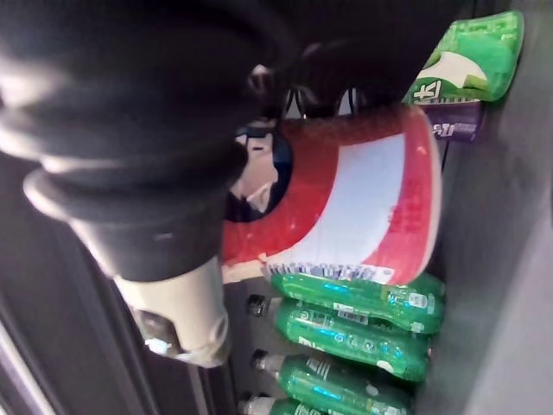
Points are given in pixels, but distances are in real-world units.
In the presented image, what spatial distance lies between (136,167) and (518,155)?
21.7 centimetres

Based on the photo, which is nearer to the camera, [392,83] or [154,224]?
[154,224]

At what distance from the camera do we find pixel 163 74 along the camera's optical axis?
4.4 centimetres

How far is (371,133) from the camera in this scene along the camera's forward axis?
8.5cm

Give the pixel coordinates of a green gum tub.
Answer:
[472, 48]

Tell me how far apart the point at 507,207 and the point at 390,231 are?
14.3 centimetres

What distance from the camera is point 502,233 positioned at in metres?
0.173

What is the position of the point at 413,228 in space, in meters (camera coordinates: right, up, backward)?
(0.047, -0.003, -0.085)

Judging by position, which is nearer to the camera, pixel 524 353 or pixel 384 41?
pixel 384 41

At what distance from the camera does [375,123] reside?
8.6cm

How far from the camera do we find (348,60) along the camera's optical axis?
0.070 meters

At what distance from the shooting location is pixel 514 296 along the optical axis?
0.491ft

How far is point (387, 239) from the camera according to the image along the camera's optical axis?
8.8 centimetres

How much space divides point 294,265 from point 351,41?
0.066 metres

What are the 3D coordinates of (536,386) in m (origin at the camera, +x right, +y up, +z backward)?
(0.127, -0.081, -0.121)

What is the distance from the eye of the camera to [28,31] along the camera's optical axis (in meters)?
0.036

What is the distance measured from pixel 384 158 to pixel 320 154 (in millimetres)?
20
